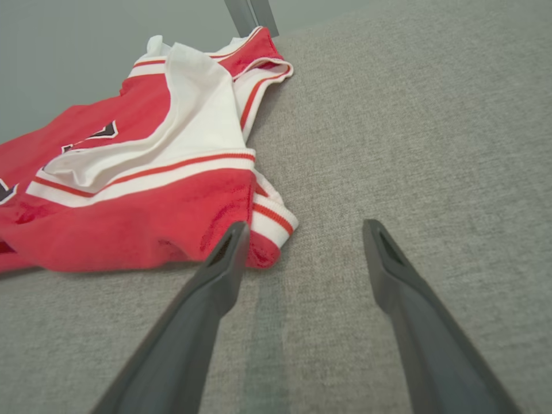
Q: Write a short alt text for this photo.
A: An open gripper reaches over a grey surface beside a crumpled red and white garment.
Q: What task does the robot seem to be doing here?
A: Picking up or folding clothing
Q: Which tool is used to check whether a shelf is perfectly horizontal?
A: A spirit level
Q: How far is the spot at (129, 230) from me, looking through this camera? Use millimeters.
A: 136 millimeters
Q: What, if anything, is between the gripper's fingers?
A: Nothing, the gripper is open
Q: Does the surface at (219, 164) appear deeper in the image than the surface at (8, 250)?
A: no
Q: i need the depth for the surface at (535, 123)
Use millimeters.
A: 119 millimeters
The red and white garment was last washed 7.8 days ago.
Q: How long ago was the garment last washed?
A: 7.8 days ago
